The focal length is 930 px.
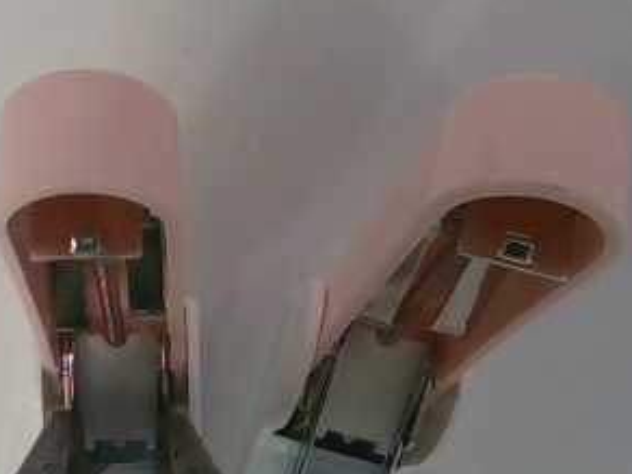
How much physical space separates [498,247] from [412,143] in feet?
0.21

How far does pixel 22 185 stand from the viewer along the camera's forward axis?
0.322 ft

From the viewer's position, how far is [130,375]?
14.3 cm

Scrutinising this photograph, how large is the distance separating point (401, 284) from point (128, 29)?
0.231 feet

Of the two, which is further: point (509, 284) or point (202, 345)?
point (202, 345)

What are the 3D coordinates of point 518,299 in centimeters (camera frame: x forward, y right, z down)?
(12.7, 2.5, 0.8)

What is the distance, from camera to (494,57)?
176 mm

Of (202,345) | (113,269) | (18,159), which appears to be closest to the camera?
(18,159)

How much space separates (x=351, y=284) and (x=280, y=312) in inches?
1.34

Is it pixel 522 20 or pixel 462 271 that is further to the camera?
pixel 522 20

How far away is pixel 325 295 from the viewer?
16.8cm

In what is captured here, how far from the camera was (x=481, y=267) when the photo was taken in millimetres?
128

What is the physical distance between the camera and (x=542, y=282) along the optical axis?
0.12 meters

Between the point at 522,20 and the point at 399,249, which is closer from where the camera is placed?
the point at 399,249

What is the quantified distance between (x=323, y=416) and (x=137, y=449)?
32 mm

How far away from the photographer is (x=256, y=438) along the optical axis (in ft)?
0.56

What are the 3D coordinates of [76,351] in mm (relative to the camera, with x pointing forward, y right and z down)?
(142, -38, 18)

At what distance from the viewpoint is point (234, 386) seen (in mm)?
170

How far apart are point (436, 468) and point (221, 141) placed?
0.235ft

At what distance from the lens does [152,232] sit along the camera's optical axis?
4.61 inches

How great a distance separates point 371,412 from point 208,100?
6.1 cm

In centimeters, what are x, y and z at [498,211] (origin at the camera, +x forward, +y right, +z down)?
(11.2, 2.0, -0.3)

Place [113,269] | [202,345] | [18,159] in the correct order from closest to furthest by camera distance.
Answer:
[18,159] < [113,269] < [202,345]
